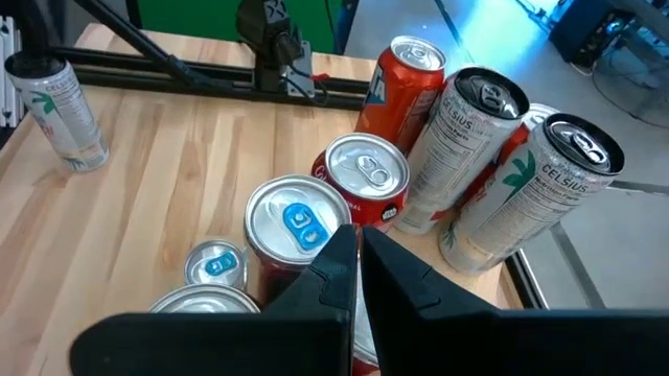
In real life, the white-and-green can at (40, 73) is about 15.7 cm long.
Of the dark-topped can at (479, 113) and the white-and-green can at (40, 73), the more remote from the camera is the white-and-green can.
The physical width of the white-and-green can at (40, 73) comes out to 6.0 cm.
The overall length of the dark-topped can at (479, 113) works out to 15.7 cm.
